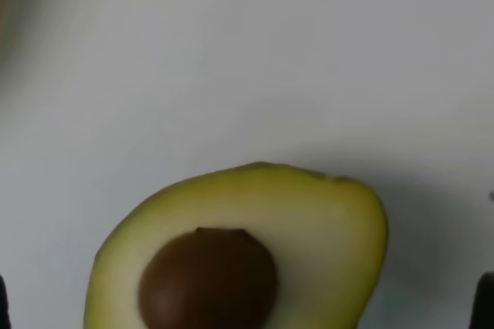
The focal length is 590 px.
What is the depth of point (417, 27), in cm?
17.0
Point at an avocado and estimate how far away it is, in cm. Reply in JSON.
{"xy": [241, 271], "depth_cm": 14.4}
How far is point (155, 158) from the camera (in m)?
0.192
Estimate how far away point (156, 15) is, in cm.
18.3
